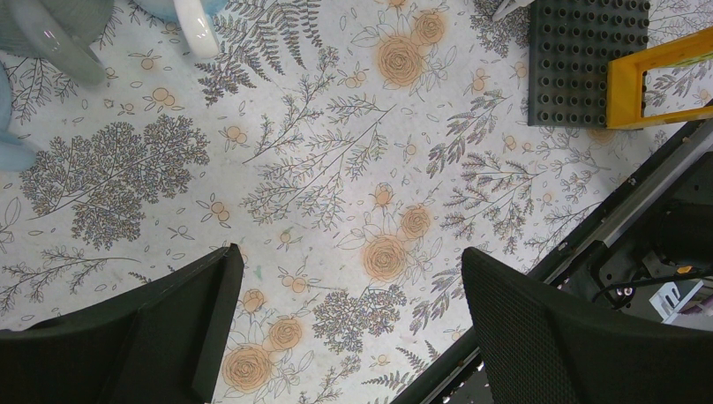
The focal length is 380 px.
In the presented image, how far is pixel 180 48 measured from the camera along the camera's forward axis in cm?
28.9

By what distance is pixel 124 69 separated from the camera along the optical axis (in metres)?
0.281

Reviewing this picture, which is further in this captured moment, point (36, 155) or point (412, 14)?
point (412, 14)

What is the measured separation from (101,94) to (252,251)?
0.531ft

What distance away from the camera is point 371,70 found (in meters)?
0.324

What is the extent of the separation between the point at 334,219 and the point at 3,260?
24.3 cm

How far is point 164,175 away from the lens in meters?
0.290

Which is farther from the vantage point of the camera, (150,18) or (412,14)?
(412,14)

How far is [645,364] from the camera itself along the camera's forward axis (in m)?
0.054

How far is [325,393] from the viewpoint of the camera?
0.327m

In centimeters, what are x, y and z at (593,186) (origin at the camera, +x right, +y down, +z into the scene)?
(24.0, -1.5, 38.1)

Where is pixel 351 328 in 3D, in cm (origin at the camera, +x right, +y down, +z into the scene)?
(-0.4, 11.1, 33.0)

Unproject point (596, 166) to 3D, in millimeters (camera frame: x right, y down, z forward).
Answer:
(242, -36, 381)

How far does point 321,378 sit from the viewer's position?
0.326 meters

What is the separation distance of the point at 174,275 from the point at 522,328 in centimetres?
9.6

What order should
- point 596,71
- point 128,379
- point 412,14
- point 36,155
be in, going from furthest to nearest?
1. point 596,71
2. point 412,14
3. point 36,155
4. point 128,379

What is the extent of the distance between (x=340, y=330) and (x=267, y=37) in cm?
25.1

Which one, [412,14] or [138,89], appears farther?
[412,14]

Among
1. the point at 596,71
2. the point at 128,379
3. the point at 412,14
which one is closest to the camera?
the point at 128,379

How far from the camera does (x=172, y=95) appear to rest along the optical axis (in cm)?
28.9

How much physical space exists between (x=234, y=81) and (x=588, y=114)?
0.325 m

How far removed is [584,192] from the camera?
14.93 inches

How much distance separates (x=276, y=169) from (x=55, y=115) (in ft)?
0.533
